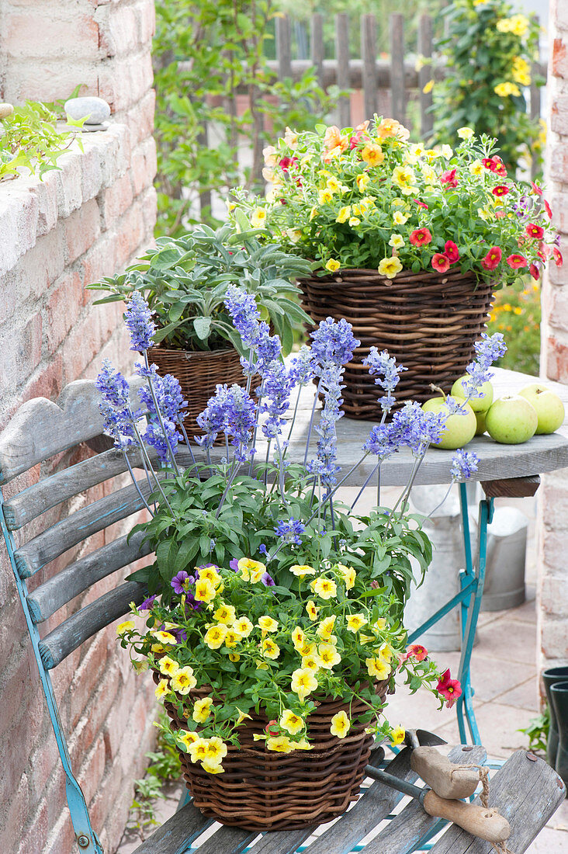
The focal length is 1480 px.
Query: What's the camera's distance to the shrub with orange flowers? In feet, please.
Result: 6.7 feet.
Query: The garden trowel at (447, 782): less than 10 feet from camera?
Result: Yes.
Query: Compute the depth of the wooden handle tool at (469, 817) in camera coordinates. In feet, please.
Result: 5.8 feet.
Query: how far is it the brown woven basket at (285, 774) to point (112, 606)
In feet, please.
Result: 1.1 feet.
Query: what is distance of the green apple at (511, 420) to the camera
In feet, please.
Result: 6.6 feet.
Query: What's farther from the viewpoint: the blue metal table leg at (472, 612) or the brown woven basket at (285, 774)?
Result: The blue metal table leg.
